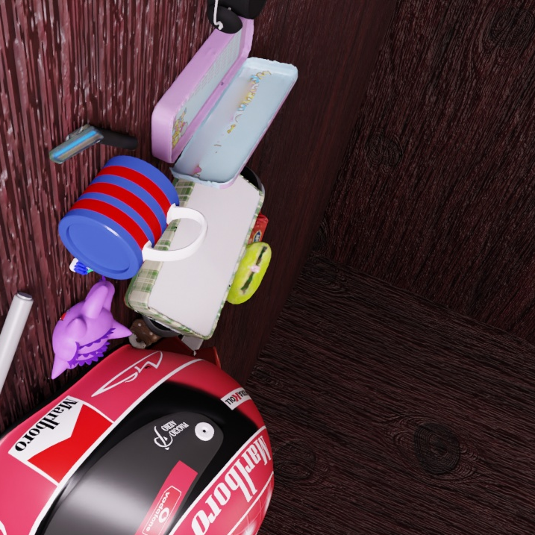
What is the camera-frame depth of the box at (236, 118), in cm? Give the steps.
Edge pixels: (253, 22), (152, 153)
Real span across the view ≈ 17.7 cm
Apparent span = √((253 − 152)² + (153 − 22)²) = 165 px
Focal length ≈ 680 px
Distance = focal length × real span ÷ apparent span = 680 × 17.7 ÷ 165 = 72.9 cm
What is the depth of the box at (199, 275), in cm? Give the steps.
Edge pixels: (250, 172), (189, 336)
Real span across the view ≈ 20.7 cm
Apparent span = √((250 − 189)² + (336 − 172)²) = 175 px
Distance = focal length × real span ÷ apparent span = 680 × 20.7 ÷ 175 = 80.4 cm
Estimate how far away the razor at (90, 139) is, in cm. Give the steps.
Edge pixels: (48, 156), (137, 139)
Real span across the view ≈ 7.3 cm
Apparent span = √((137 − 48)² + (156 − 139)²) = 91 px
Distance = focal length × real span ÷ apparent span = 680 × 7.3 ÷ 91 = 54.5 cm
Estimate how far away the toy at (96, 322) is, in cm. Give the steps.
Edge pixels: (103, 278), (52, 377)
Real span across the view ≈ 10.7 cm
Apparent span = √((103 − 52)² + (377 − 278)²) = 111 px
Distance = focal length × real span ÷ apparent span = 680 × 10.7 ÷ 111 = 65.5 cm
